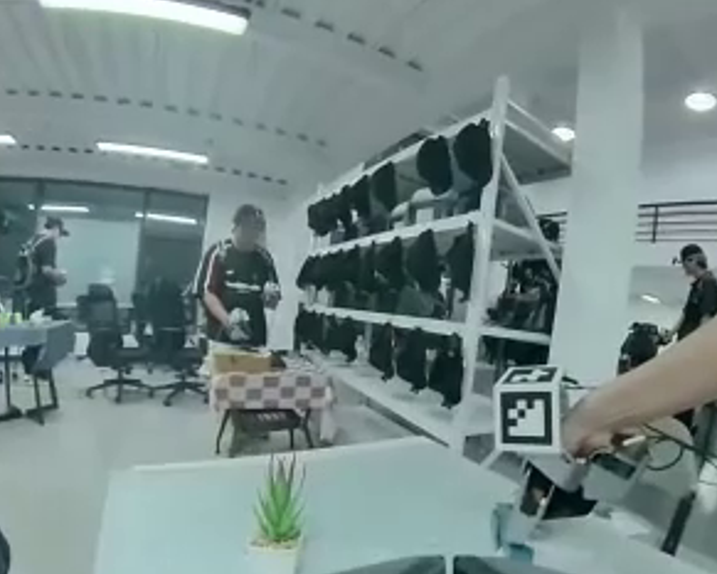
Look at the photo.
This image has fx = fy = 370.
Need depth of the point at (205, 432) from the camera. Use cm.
268.7 centimeters.
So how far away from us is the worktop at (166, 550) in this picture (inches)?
13.8 inches.
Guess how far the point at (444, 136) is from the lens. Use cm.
157.0 centimeters.
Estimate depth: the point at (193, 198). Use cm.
538.7 centimeters.
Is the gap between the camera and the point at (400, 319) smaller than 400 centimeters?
Yes.
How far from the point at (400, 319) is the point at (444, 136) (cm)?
83.6 centimeters.
